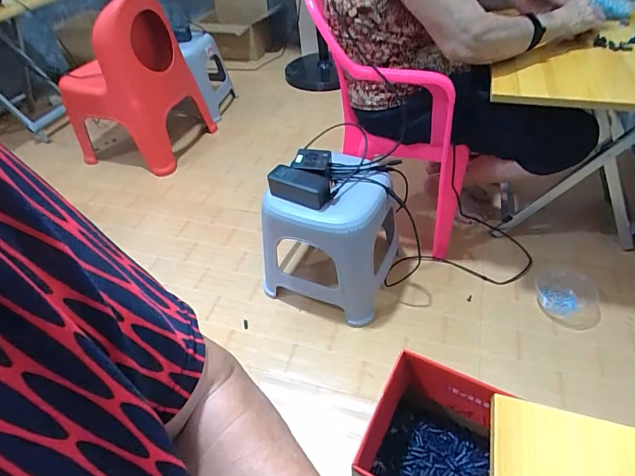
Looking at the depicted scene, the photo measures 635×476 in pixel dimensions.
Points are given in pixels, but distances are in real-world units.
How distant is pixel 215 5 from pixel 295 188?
1.983 m

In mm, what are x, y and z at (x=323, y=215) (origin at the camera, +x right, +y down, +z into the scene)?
(14, -46, 809)

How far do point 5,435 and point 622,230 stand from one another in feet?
4.239

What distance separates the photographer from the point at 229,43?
7.451ft

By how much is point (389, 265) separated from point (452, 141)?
0.339 m

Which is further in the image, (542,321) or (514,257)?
(514,257)

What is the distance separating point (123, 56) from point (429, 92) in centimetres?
103.9

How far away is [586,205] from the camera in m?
1.186

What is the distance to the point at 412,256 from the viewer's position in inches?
42.36

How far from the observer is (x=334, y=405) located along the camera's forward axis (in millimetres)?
833

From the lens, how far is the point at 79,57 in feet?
6.361

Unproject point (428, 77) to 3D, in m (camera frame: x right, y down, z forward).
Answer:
(0.225, -0.323, 0.769)

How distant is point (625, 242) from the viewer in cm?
105.1

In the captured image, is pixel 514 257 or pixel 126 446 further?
pixel 514 257

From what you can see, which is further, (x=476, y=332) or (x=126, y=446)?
(x=476, y=332)

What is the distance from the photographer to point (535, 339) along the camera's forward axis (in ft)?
2.898

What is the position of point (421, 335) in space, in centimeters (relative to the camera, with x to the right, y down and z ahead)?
(24.9, 23.4, 90.8)

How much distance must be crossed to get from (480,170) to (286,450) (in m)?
0.879

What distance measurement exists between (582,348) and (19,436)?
3.389 ft

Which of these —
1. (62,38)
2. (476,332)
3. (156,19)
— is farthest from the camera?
(62,38)

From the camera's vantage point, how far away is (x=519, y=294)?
0.970 meters

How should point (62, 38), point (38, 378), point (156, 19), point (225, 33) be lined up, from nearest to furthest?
point (38, 378) < point (156, 19) < point (62, 38) < point (225, 33)

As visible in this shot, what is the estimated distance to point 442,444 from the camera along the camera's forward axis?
72.0 centimetres
